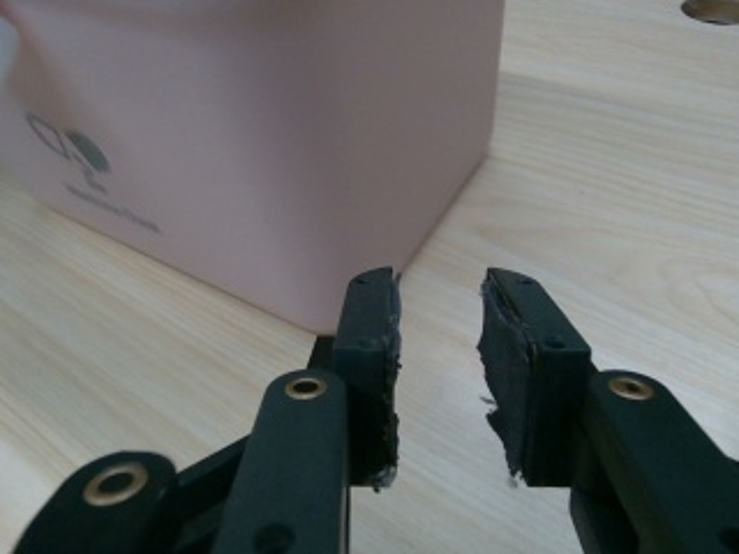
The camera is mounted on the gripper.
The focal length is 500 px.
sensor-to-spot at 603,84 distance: 287 mm
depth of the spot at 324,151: 138 mm
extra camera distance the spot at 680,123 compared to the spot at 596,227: 41 mm
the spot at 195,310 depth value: 208 mm
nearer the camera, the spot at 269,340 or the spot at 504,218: The spot at 269,340
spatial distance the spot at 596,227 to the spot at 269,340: 147 mm
